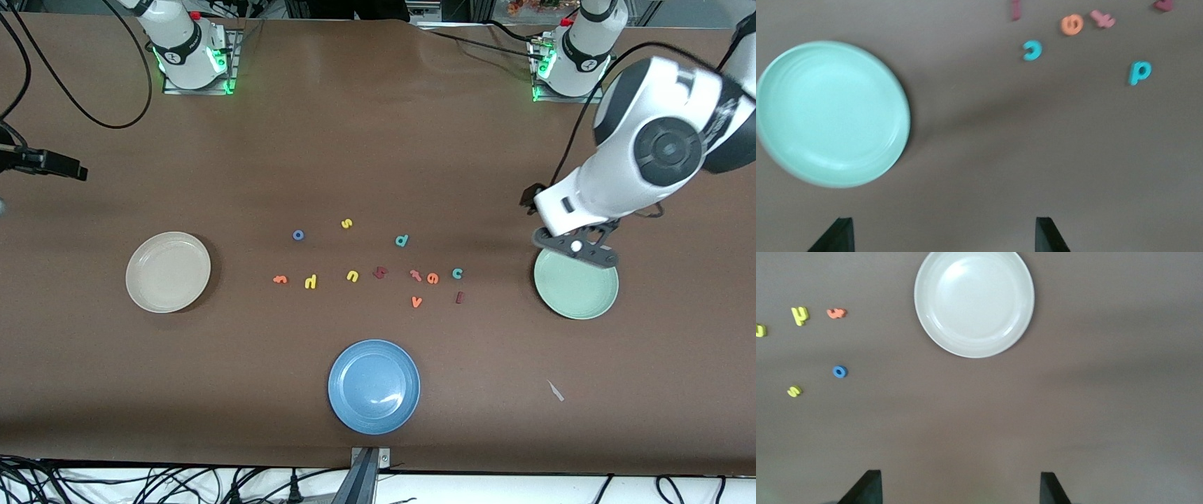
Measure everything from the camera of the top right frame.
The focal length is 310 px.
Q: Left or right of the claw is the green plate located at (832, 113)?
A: Looks like left.
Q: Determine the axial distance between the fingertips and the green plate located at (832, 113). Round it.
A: 10 inches more.
